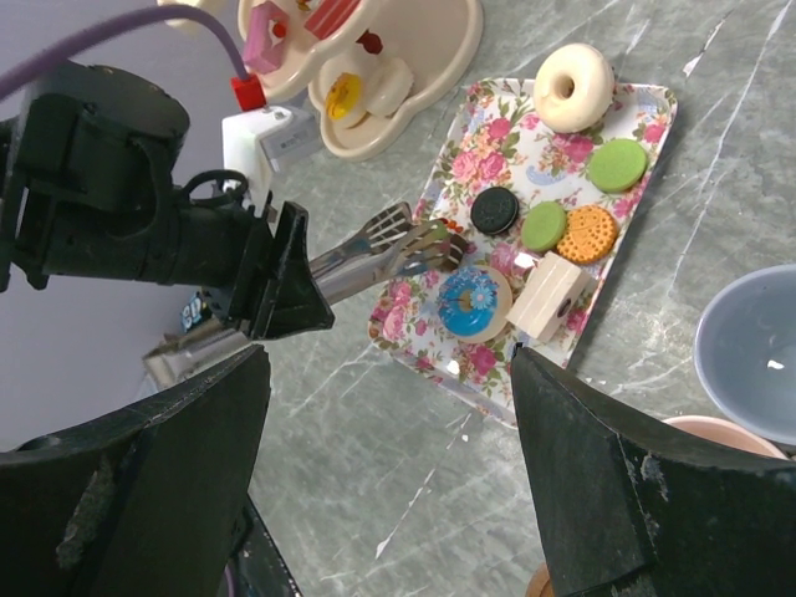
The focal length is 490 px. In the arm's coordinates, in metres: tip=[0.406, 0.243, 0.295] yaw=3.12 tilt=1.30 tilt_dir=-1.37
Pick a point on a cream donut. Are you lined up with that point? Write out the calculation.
Cream donut: pixel (573, 87)
Where the gripper would land if it went straight down: (638, 424)
Offset right in the picture ≈ 0.001 m
Offset up in the picture ≈ 0.270 m
Picture right, in the arm's axes = (cos(yaw), sin(yaw)) = (cos(3.12), sin(3.12)) = (-1.000, 0.022)
Picture up, in the arm's axes = (-sin(yaw), cos(yaw)) = (-0.022, -1.000)
Move = offset right × picture right + offset up × picture up = 0.001 × (-1.000, 0.022) + 0.270 × (-0.022, -1.000) = (-0.007, -0.270) m
New position = tip + move = (0.406, 0.243) + (-0.007, -0.270) = (0.399, -0.027) m
Length of the move = √((-0.007)² + (-0.270)²) = 0.270 m
Lined up (within 0.02 m)? 0.270 ≥ 0.02, so no
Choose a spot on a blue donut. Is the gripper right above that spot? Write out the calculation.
Blue donut: pixel (468, 292)
Where the gripper would land if it went straight down: (638, 424)
Offset right in the picture ≈ -0.113 m
Offset up in the picture ≈ 0.115 m
Picture right, in the arm's axes = (cos(yaw), sin(yaw)) = (cos(3.12), sin(3.12)) = (-1.000, 0.022)
Picture up, in the arm's axes = (-sin(yaw), cos(yaw)) = (-0.022, -1.000)
Move = offset right × picture right + offset up × picture up = -0.113 × (-1.000, 0.022) + 0.115 × (-0.022, -1.000) = (0.110, -0.117) m
New position = tip + move = (0.406, 0.243) + (0.110, -0.117) = (0.516, 0.126) m
Length of the move = √(0.110² + (-0.117)²) = 0.161 m
Lined up (within 0.02 m)? 0.161 ≥ 0.02, so no
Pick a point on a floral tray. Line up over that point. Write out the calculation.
Floral tray: pixel (499, 146)
Where the gripper would land if it went straight down: (638, 424)
Offset right in the picture ≈ -0.086 m
Offset up in the picture ≈ 0.270 m
Picture right, in the arm's axes = (cos(yaw), sin(yaw)) = (cos(3.12), sin(3.12)) = (-1.000, 0.022)
Picture up, in the arm's axes = (-sin(yaw), cos(yaw)) = (-0.022, -1.000)
Move = offset right × picture right + offset up × picture up = -0.086 × (-1.000, 0.022) + 0.270 × (-0.022, -1.000) = (0.080, -0.272) m
New position = tip + move = (0.406, 0.243) + (0.080, -0.272) = (0.486, -0.029) m
Length of the move = √(0.080² + (-0.272)²) = 0.284 m
Already lined up (within 0.02 m)? 0.284 ≥ 0.02, so no
